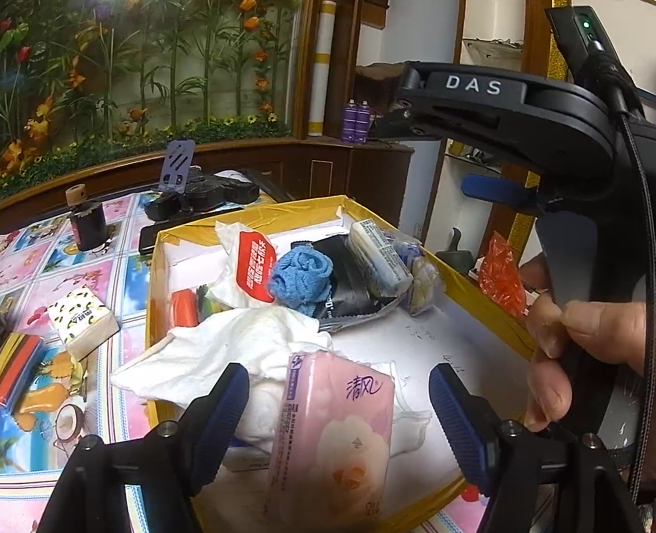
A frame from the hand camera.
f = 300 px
Judge whether pixel (482,228) lies more than 76 inches away from the camera.
Answer: No.
Judge whether pixel (259,495) lies more than 7.8 inches away from the camera.
Answer: No.
Judge whether pixel (274,319) lies more than 4.7 inches away from the camera.
Answer: Yes.
Judge whether pixel (579,227) lies more than 6 inches away from the camera.
Answer: No.
Judge whether pixel (149,126) lies more than 90 inches away from the camera.
Answer: No.
Judge whether pixel (516,506) lies more than 3 inches away from the camera.
Answer: No.
is pixel (133,276) closer than 20 inches to the camera
Answer: Yes.
